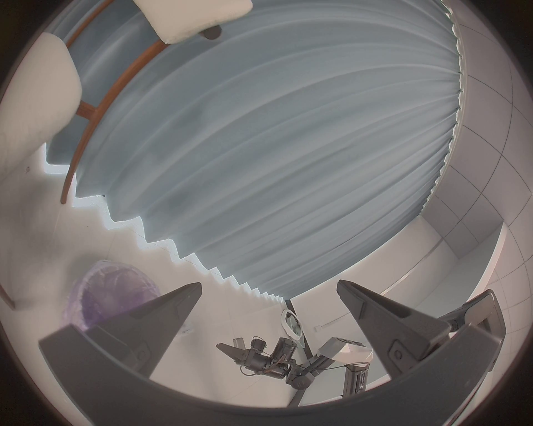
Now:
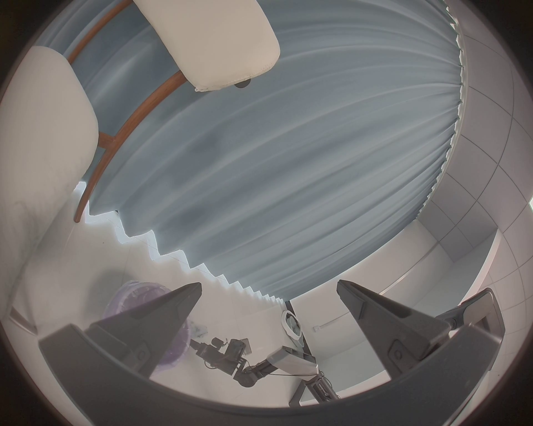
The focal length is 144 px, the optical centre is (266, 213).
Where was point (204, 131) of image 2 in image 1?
[188, 104]
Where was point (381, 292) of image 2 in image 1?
[383, 292]
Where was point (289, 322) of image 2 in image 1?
[290, 322]
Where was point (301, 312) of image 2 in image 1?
[301, 311]
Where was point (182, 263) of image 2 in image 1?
[172, 254]
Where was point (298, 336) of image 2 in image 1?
[299, 336]
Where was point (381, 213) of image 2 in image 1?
[384, 204]
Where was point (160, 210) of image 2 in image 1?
[143, 189]
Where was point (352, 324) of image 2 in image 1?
[355, 324]
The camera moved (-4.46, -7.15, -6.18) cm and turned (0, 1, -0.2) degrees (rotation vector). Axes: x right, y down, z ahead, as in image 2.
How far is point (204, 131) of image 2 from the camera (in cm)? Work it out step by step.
Same point in image 1: (188, 104)
Lens distortion: too large to triangulate
Depth by eye ≈ 38.6 cm
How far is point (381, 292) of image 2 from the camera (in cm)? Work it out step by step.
Same point in image 1: (383, 292)
Lens distortion: too large to triangulate
Depth by eye ≈ 155.2 cm
